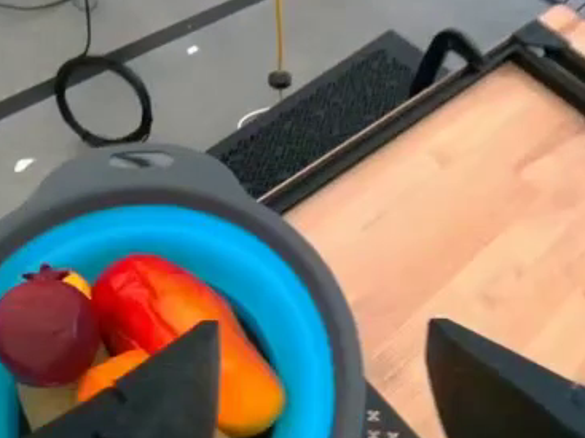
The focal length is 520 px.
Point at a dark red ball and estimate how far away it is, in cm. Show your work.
Position in the image: (47, 325)
Edges: (11, 290), (82, 374)
Size in pixels = sqrt((82 - 11)**2 + (374 - 290)**2) = 110 px
Actual size ~ 4.7 cm
Distance = focal length * actual size / size in pixels = 520 * 4.7 / 110 = 22.2 cm
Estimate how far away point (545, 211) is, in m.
0.576
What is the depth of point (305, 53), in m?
1.952
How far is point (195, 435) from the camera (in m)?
0.085
